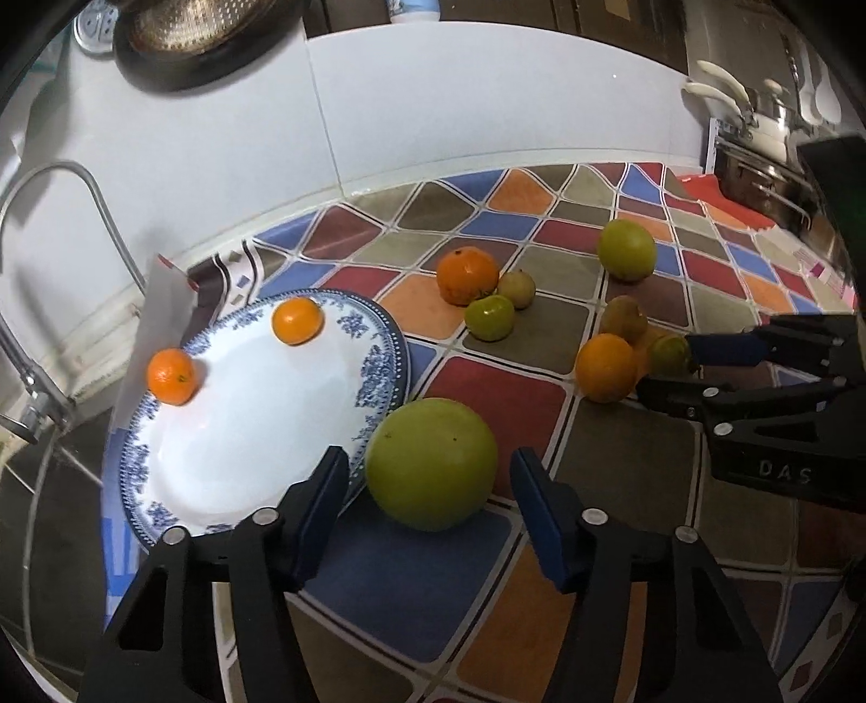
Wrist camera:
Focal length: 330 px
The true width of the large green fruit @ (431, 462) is 4.6 cm.
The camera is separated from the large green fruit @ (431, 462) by 10.2 cm.
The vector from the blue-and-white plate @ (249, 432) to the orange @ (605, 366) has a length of 19.5 cm.
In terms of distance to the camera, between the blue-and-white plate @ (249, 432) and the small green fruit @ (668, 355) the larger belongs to the blue-and-white plate.
